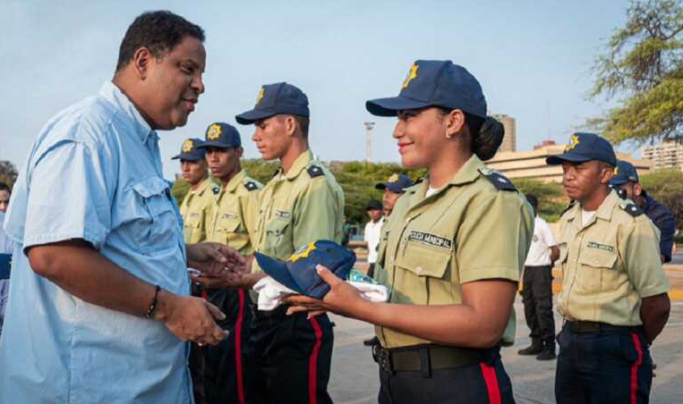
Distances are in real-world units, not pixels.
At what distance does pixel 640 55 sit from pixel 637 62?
0.81 ft

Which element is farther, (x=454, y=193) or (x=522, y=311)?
(x=522, y=311)

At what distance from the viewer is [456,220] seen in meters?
2.27

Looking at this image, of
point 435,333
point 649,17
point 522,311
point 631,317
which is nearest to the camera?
point 435,333

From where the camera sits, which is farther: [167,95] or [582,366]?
[582,366]

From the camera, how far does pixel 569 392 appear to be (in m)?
3.71

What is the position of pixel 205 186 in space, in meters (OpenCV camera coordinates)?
(-1.34, -0.15, 6.64)

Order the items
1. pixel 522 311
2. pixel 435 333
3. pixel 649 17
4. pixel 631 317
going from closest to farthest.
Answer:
pixel 435 333
pixel 631 317
pixel 522 311
pixel 649 17

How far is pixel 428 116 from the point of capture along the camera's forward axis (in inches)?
95.2

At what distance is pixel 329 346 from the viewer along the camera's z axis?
395 centimetres

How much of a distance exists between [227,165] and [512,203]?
3.88m

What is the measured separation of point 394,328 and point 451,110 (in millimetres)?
803

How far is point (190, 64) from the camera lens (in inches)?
92.3

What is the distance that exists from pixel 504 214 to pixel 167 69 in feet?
4.05

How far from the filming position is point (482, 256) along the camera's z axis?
218 centimetres

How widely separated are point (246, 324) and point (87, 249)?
9.87 ft

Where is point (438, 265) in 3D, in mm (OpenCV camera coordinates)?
(325, 212, 2262)

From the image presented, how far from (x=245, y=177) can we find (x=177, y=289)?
3454mm

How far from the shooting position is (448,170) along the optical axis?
2471mm

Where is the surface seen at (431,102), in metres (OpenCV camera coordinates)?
(0.32, -0.35, 2.37)

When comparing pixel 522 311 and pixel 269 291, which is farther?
pixel 522 311

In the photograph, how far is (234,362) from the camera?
15.7 ft

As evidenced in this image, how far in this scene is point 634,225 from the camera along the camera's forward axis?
146 inches
